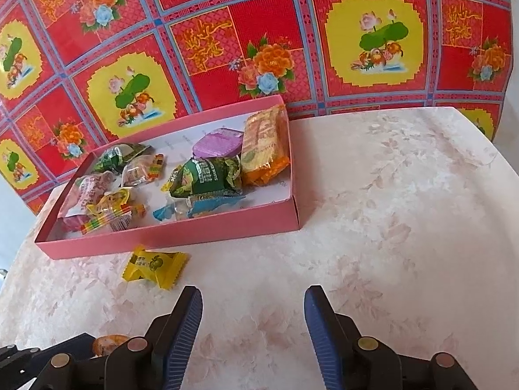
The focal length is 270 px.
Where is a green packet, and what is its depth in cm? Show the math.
Pixel: (213, 176)
Edge pixels: (174, 178), (240, 175)
Size in pixels = sqrt((240 - 174)^2 + (178 - 175)^2) = 66 px
Actual size ≈ 5.4 cm
Distance from the camera = focal length * actual size / size in pixels = 270 * 5.4 / 66 = 22.1 cm
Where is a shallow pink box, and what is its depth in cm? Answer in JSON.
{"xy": [279, 216], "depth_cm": 18.0}
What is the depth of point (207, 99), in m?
0.289
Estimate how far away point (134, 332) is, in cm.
16.8
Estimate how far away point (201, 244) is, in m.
0.207
